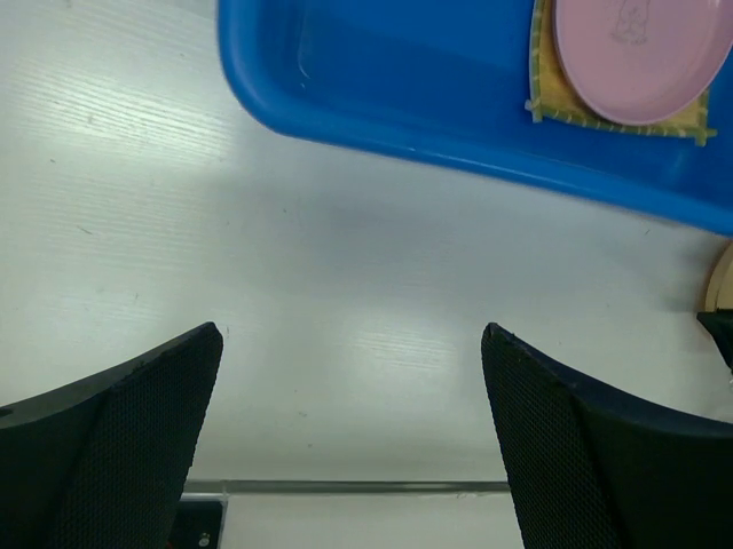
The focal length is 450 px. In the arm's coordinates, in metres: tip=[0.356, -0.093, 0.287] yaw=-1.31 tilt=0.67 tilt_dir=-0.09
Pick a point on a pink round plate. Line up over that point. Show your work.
Pink round plate: pixel (639, 57)
Where the gripper would land: (281, 221)
Offset right in the image: about 0.342 m
Offset up in the image: about 0.153 m
Image right, in the arm's axes = (cos(yaw), sin(yaw)) = (cos(-1.31), sin(-1.31)) = (0.258, -0.966)
Image up, in the arm's axes = (-sin(yaw), cos(yaw)) = (0.966, 0.258)
Move = offset right * image right + offset up * image up = 0.342 * (0.258, -0.966) + 0.153 * (0.966, 0.258) = (0.236, -0.291) m
Target = tip + move = (0.356, -0.093) + (0.236, -0.291) = (0.592, -0.384) m
Distance to move = sqrt(0.236^2 + (-0.291)^2) = 0.375 m
Already lined up (within 0.02 m)? 0.375 >= 0.02, so no
